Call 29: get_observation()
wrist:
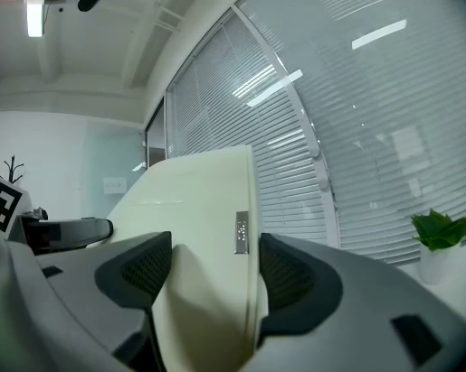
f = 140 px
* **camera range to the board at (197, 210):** 12.3 cm
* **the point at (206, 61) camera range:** 71.3 cm
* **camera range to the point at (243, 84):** 54.3 cm
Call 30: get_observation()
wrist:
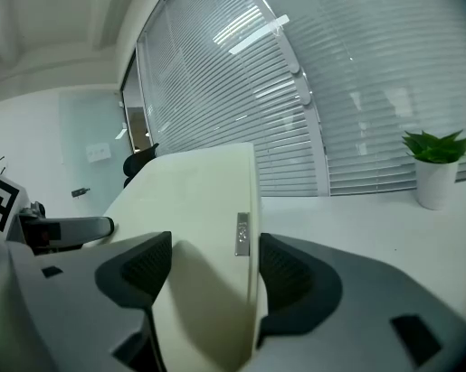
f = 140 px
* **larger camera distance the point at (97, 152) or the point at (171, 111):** the point at (97, 152)
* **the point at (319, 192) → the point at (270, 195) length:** 17.1 cm
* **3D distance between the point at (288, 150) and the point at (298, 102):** 14.9 cm
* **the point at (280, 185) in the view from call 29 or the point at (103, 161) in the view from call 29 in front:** the point at (280, 185) in the view from call 29
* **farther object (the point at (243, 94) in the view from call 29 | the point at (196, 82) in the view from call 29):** the point at (196, 82) in the view from call 29
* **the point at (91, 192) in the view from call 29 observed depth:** 107.6 cm
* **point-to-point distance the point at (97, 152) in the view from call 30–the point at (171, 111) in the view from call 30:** 123.1 cm
